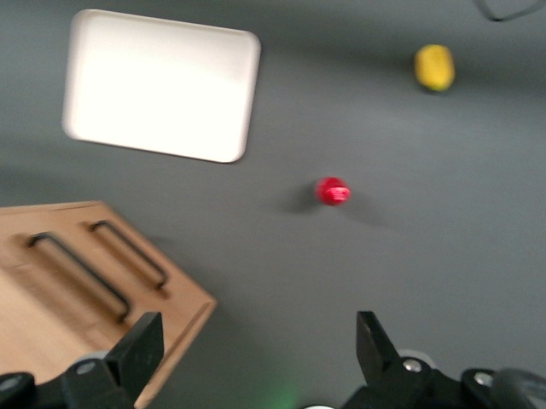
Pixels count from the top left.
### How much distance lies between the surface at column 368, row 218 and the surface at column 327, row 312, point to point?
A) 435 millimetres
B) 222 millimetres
B) 222 millimetres

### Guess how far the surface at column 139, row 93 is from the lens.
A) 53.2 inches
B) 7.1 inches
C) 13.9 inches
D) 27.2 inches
D) 27.2 inches

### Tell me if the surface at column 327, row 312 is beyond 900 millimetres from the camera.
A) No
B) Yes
A) No

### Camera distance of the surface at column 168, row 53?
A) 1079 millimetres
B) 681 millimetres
B) 681 millimetres

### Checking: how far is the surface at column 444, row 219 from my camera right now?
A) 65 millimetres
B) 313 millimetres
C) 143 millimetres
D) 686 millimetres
D) 686 millimetres

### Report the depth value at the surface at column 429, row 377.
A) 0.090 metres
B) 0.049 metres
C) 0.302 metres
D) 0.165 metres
A) 0.090 metres

